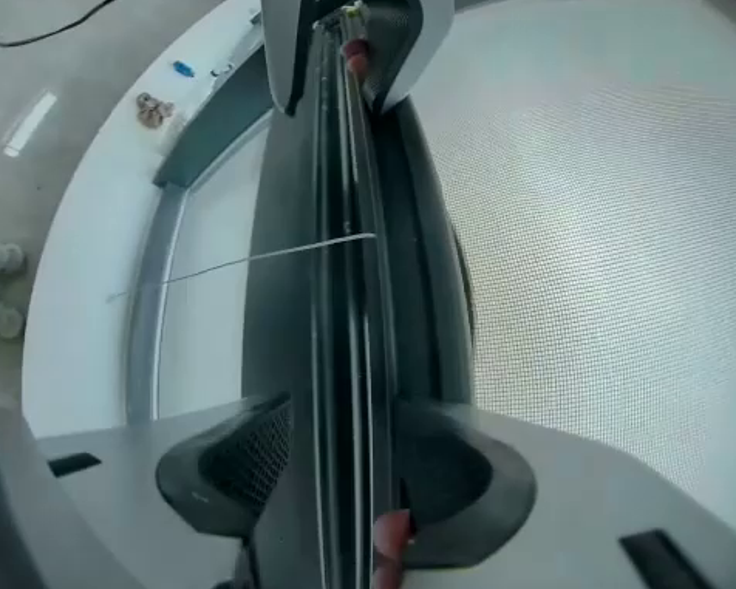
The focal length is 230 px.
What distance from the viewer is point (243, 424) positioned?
0.069 meters

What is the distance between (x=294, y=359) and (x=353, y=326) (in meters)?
0.042

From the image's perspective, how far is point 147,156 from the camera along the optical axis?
19.61 inches

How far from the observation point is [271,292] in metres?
0.157

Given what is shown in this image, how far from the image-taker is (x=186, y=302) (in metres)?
0.471

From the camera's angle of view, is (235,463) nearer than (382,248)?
Yes

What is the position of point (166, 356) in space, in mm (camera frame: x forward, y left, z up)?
(484, 535, -176)

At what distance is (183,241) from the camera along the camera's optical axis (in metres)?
0.538

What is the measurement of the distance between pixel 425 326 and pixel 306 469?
109mm

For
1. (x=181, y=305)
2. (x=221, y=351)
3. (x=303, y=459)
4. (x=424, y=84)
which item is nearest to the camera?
(x=303, y=459)

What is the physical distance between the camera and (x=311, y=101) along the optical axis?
17.8 cm

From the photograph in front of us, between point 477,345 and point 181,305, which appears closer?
point 477,345

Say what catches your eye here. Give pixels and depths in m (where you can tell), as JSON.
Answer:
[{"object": "bar", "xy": [344, 319], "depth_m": 0.142}, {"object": "thin cord", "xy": [314, 246]}]

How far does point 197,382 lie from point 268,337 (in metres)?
0.414

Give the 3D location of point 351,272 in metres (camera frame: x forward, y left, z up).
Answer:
(0.147, 0.010, 0.014)

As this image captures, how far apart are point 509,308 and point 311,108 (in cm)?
23.6

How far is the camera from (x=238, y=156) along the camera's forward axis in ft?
1.567

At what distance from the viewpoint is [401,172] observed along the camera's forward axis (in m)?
0.129
